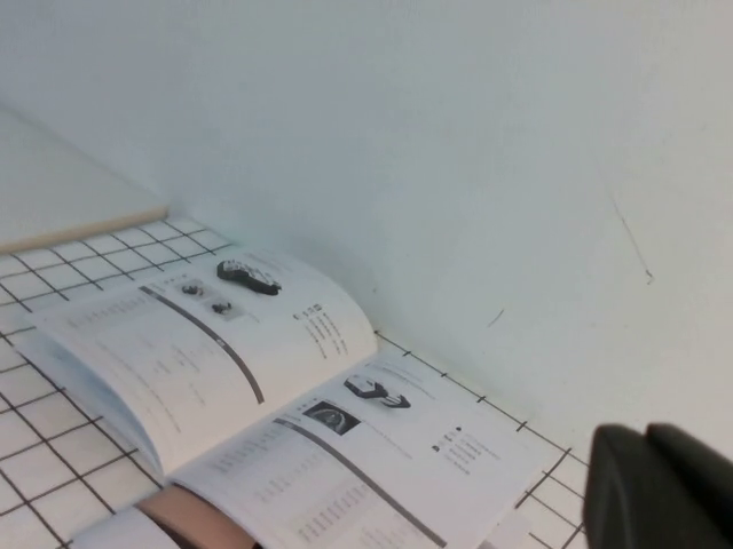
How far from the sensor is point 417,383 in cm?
70.5

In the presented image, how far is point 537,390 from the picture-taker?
677 mm

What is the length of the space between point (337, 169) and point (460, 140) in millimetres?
155

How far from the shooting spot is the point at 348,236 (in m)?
0.760

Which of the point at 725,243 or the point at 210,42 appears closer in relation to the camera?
the point at 725,243

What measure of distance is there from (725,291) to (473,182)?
227 mm

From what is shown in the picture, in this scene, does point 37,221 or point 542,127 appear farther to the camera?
point 37,221

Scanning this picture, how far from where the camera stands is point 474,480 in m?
0.605

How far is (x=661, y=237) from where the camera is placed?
0.552 m

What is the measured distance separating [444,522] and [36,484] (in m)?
0.305

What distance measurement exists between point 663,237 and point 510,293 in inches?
5.96

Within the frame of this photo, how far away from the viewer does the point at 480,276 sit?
67.2cm

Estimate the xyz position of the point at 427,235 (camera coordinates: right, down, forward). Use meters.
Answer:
(0.063, -0.055, 0.694)

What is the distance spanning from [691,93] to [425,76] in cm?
22.7

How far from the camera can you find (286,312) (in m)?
0.689

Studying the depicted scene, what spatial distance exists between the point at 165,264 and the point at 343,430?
319mm

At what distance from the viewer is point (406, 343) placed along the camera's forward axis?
0.761 metres

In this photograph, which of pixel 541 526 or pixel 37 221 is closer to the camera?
pixel 541 526

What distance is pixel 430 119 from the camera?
644 millimetres

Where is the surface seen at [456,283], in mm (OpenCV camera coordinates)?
(92, -7, 693)

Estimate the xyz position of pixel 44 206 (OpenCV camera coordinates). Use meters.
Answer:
(-0.384, -0.100, 0.841)
